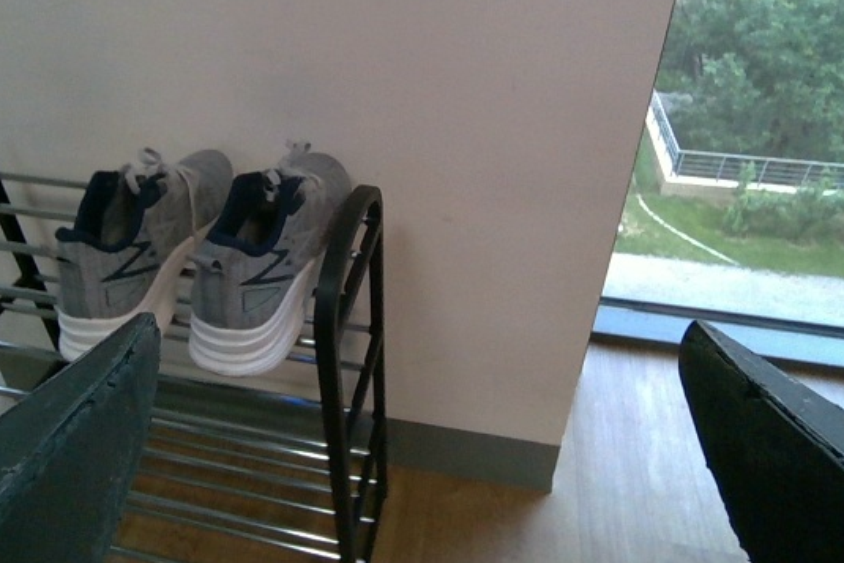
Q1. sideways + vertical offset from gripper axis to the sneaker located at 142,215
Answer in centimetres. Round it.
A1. It's 19 centimetres left and 20 centimetres down.

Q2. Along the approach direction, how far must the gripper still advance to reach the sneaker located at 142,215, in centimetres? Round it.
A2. 35 centimetres in the pointing direction.

